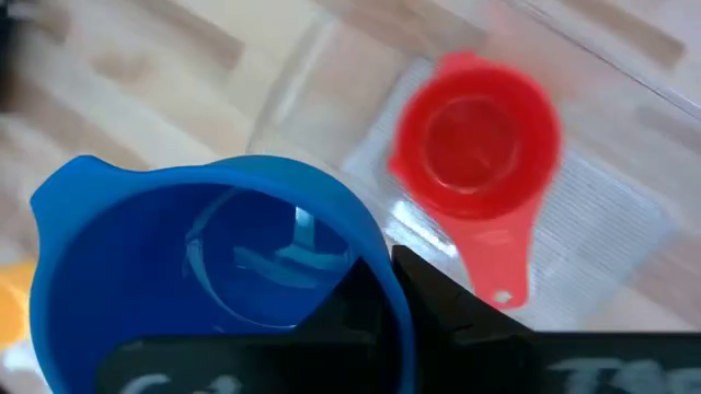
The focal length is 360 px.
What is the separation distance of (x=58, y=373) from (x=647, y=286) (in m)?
0.296

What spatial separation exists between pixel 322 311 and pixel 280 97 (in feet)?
0.750

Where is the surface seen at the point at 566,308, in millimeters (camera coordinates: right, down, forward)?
(146, 73, 240)

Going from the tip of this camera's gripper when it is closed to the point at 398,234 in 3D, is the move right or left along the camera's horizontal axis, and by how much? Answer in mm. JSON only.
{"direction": "right", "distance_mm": 23}

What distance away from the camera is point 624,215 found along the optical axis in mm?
221

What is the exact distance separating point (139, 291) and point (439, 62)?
8.34 inches

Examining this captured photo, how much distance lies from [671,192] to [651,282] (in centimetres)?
5.9

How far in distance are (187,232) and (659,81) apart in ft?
0.861

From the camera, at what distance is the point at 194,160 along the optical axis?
0.975ft

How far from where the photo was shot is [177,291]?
120mm

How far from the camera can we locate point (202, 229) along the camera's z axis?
0.407 ft

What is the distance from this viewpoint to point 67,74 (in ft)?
1.031

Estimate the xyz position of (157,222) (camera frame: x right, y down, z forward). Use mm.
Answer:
(-61, 7, 110)

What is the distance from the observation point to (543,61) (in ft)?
0.715

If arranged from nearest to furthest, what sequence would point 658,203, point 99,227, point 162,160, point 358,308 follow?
point 358,308, point 99,227, point 658,203, point 162,160

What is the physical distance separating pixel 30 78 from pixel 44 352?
36.1cm

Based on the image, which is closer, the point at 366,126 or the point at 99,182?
the point at 99,182

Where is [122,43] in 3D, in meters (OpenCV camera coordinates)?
(-0.194, -0.132, 0.294)

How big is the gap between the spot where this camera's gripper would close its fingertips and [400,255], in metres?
0.013

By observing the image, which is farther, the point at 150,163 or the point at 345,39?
the point at 150,163

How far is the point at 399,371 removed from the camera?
75 millimetres

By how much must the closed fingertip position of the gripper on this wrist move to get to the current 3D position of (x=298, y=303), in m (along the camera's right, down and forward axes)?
(-0.030, 0.019, 0.022)

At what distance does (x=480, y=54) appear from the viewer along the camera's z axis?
0.742ft

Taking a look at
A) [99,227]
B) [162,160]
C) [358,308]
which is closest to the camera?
[358,308]

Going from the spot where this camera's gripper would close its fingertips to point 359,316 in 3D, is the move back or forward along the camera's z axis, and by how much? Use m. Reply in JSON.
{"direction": "back", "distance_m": 0.046}

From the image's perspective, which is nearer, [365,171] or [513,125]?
[513,125]

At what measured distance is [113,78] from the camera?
302mm
